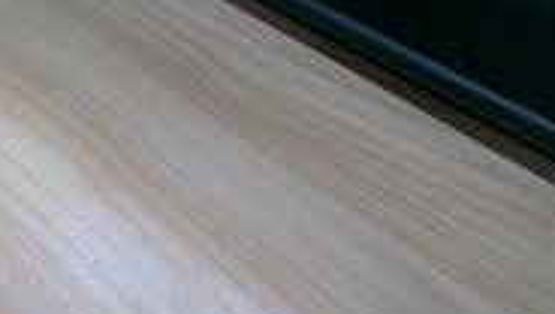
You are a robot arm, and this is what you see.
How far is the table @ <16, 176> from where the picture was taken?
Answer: 19.4 cm
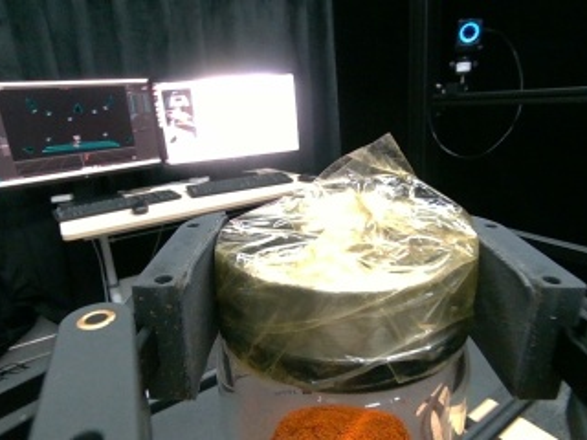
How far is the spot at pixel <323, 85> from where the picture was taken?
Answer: 218.3 cm
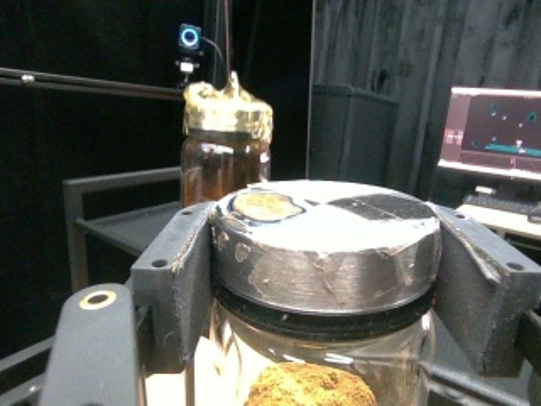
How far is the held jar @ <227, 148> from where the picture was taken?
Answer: 21.3 cm
